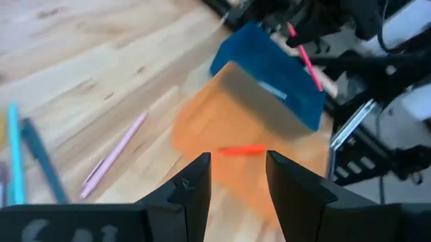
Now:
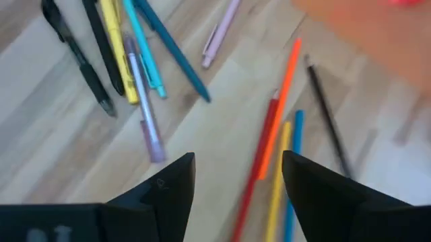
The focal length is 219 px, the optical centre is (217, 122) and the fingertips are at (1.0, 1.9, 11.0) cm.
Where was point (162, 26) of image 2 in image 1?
[46, 156]
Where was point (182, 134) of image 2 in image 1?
out of view
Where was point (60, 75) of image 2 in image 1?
out of view
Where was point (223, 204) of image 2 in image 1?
out of view
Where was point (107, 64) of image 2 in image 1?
out of view
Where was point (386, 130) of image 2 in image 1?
out of view
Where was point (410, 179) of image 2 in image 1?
out of view
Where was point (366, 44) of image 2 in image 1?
[225, 180]
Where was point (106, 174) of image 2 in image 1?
out of view
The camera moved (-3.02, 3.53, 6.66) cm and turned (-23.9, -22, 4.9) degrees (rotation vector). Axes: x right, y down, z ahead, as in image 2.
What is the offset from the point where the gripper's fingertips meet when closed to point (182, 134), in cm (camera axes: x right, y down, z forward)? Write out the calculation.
In image 1: out of view, so can't triangulate
Depth by eye ≈ 21.4 cm
Right of the camera = (x - centre x) * depth / focal length = (182 - 217) * 21.4 / 219 = -3.4 cm
Down from the camera = (y - centre y) * depth / focal length = (134 - 122) * 21.4 / 219 = 1.2 cm
From the fingertips = (right, down, depth) - fingertips = (-3.4, 1.2, 21.4) - (1.0, 1.9, 11.0) = (-4.4, -0.7, 10.4) cm
Between the fingers? no
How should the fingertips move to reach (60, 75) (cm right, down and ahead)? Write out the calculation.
In image 1: out of view, so can't triangulate
Depth by eye ≈ 20.6 cm
Right of the camera ≈ -15.0 cm
Down from the camera ≈ -4.5 cm
From the fingertips = (right, down, depth) - fingertips = (-15.0, -4.5, 20.6) - (1.0, 1.9, 11.0) = (-16.0, -6.4, 9.6) cm
Between the fingers? no
